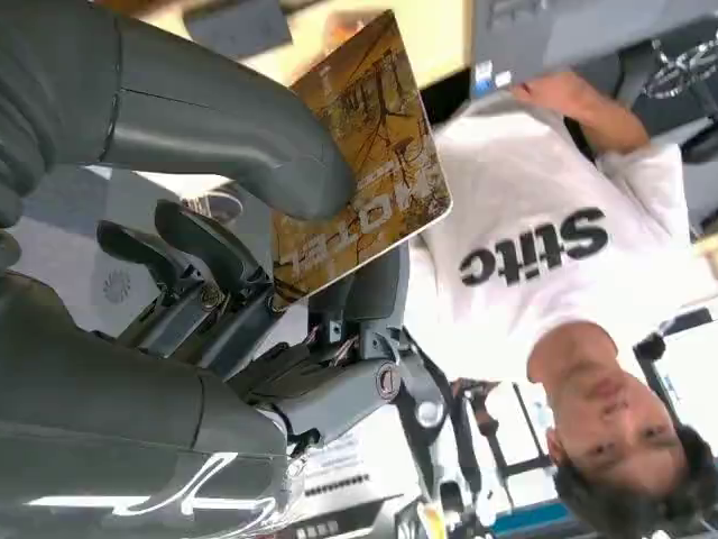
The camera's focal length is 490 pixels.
the point at <430, 394> depth (from camera) ... 1.7 meters
the point at <456, 493> distance from lens ... 1.6 meters
distance camera to the point at <29, 240> ... 1.9 meters
depth of the point at <322, 459> ... 6.4 meters
distance the point at <322, 459> to the point at <430, 394> ... 5.3 meters
